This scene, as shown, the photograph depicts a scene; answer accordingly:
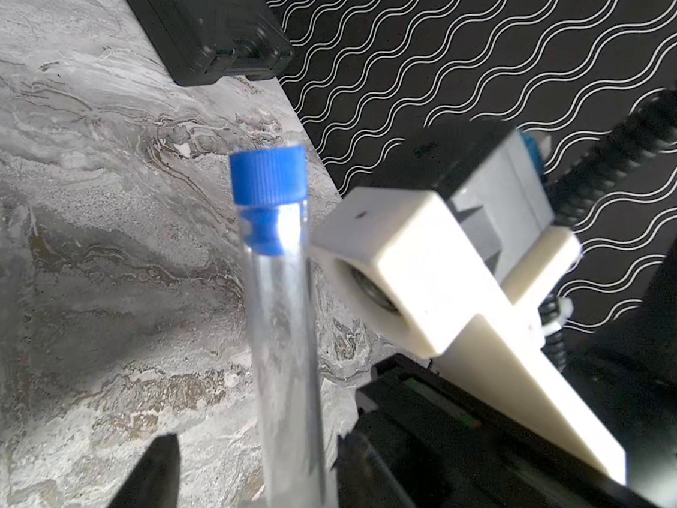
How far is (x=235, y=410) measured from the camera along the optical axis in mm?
346

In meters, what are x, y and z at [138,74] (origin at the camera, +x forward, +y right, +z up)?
(0.402, -0.220, 0.185)

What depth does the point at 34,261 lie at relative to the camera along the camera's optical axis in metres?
0.249

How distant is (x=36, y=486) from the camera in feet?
0.689

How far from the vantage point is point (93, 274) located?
28.2 cm

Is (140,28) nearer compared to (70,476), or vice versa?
(70,476)

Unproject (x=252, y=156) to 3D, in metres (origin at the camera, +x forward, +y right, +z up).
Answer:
(0.088, -0.020, 0.021)

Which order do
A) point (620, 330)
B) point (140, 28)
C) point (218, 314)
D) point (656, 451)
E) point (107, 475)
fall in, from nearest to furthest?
point (656, 451), point (620, 330), point (107, 475), point (218, 314), point (140, 28)

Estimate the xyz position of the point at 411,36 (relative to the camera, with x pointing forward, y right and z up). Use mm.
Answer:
(621, 102, 305)

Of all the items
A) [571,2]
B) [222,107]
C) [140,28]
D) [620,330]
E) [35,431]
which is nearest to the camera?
[620,330]

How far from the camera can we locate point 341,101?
69.1 centimetres

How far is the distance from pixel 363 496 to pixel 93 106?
0.389 meters

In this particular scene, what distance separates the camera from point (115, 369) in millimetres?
271

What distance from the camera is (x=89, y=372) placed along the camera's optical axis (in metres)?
0.255

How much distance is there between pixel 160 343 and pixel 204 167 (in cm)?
20.3

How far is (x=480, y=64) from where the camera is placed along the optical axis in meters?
0.594

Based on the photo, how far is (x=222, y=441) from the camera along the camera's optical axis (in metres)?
0.323

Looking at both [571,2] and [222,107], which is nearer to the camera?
[222,107]

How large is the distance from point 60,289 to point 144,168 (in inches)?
5.72

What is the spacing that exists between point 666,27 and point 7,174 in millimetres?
675

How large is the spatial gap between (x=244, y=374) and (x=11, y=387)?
19.1 cm

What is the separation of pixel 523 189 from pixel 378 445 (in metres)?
0.091

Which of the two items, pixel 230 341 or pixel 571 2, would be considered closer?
pixel 230 341
